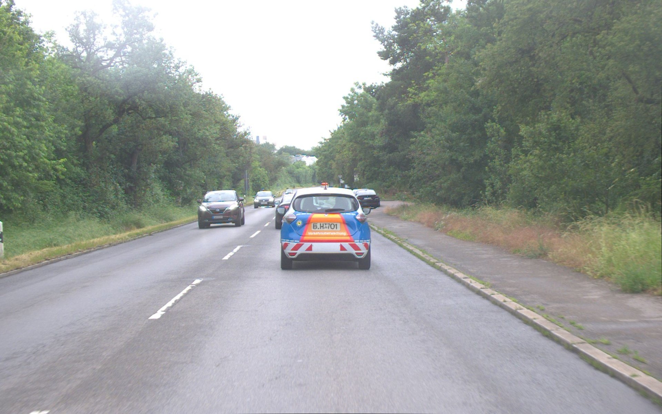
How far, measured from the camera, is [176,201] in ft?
255

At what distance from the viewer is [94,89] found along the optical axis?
175ft

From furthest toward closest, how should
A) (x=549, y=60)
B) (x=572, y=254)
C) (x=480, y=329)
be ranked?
(x=549, y=60) > (x=572, y=254) > (x=480, y=329)

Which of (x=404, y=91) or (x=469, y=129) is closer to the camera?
(x=469, y=129)

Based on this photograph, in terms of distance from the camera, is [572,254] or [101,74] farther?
[101,74]

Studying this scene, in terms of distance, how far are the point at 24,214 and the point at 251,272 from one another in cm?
2272

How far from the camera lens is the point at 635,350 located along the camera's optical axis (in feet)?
34.0

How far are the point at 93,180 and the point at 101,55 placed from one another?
6.01m

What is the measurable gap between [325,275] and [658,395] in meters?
12.7

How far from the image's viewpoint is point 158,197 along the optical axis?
65227 millimetres

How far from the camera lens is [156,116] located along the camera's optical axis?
54685mm

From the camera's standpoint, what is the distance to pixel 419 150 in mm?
58786

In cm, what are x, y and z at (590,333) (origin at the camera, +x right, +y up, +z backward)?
(266, -131, -1200)

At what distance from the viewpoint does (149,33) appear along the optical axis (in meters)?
54.4

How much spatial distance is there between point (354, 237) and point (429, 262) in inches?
145

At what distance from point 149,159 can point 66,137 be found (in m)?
21.2

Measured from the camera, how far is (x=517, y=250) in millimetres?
25712

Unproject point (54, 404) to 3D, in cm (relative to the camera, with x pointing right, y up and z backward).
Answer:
(-196, -143, -841)

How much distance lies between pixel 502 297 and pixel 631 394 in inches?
280

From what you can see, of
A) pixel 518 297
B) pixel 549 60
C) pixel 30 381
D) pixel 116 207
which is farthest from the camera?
pixel 116 207

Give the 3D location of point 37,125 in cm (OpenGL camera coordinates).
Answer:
(-1031, 271, -4178)

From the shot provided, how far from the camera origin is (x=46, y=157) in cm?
4257

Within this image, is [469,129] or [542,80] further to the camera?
[469,129]
